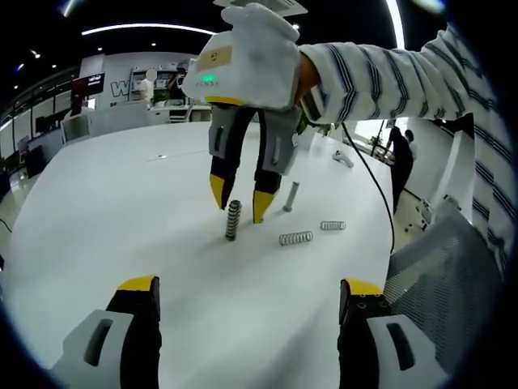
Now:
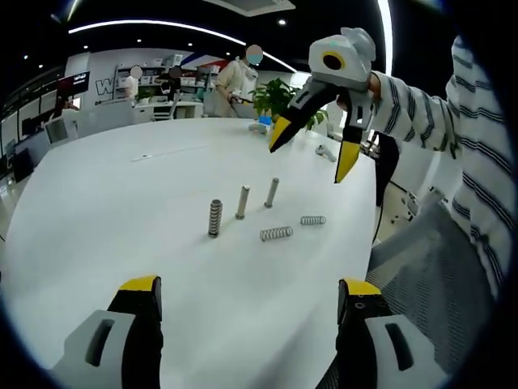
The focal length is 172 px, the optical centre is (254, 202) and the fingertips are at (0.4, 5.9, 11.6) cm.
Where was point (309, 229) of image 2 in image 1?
[329, 234]
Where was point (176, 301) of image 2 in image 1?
[181, 301]
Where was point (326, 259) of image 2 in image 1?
[343, 265]
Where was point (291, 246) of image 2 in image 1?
[310, 251]
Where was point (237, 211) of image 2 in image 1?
[252, 214]
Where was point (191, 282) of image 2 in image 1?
[203, 285]
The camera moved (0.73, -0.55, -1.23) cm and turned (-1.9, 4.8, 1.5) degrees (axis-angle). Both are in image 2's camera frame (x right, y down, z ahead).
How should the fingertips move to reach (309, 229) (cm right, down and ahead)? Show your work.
Same point in image 1: (329, 234)
Lens distortion: small
Without the rotation = (329, 234) rotated by (1.9, -4.8, -1.5) degrees = (313, 225)
Disparity in x = 313 - 309 = 4 px, too small to triangulate
Depth by eye ≈ 29.6 cm
Right of the camera ≈ 10.0 cm
Down from the camera ≈ 4.9 cm
Offset = (right, down, depth) - fingertips = (10.0, 4.9, 29.6) - (0.4, 5.9, 11.6) = (9.6, -1.0, 18.0) cm
If I closed now, would that point be between the fingertips? no
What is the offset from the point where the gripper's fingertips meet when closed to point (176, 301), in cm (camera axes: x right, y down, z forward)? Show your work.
Same point in image 1: (181, 301)
Lens distortion: too large to triangulate
Depth by eye ≈ 14.7 cm
Right of the camera ≈ -8.4 cm
Down from the camera ≈ 10.5 cm
Offset = (right, down, depth) - fingertips = (-8.4, 10.5, 14.7) - (0.4, 5.9, 11.6) = (-8.8, 4.6, 3.1) cm
If I closed now, would that point be between the fingertips? no
